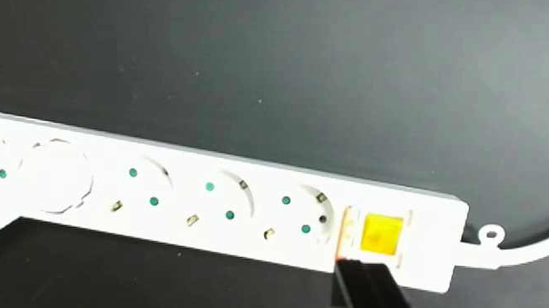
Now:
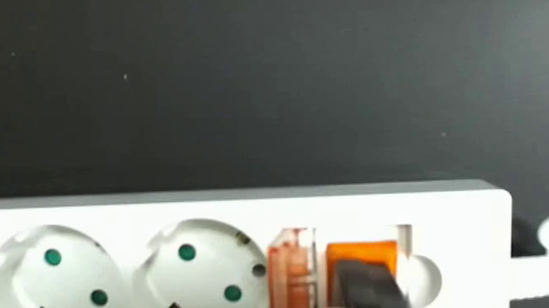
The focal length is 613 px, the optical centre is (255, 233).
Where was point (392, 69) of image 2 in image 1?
[423, 123]
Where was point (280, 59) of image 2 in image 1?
[363, 103]
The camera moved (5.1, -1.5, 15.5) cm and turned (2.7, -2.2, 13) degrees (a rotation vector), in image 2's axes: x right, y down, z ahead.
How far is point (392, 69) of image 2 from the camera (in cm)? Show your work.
In image 1: (423, 123)
Lens distortion: small
Without the rotation = (423, 123) rotated by (-2.7, 2.2, -13) degrees = (421, 114)
Shift in y = 114 - 69 = 45 px
Pixels from centre = 114 - 233 = -119 px
Depth = (focal length × move down - pixels from centre × move ahead) / shift = (613 × (-1.5) - (-119) × 15.5) / 45 = (-919.5 - (-1844.5)) / 45 = 925 / 45 = 20.6 cm
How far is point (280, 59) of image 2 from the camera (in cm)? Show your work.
In image 1: (363, 103)
Lens distortion: small
Without the rotation = (363, 103) rotated by (-2.7, 2.2, -13) degrees = (357, 108)
Shift in x = 357 - 280 = 77 px
Pixels from centre = 357 - 255 = 102 px
Depth = (focal length × move right - pixels from centre × move ahead) / shift = (613 × 5.1 - 102 × 15.5) / 77 = (3126.3 - 1581) / 77 = 1545.3 / 77 = 20.1 cm
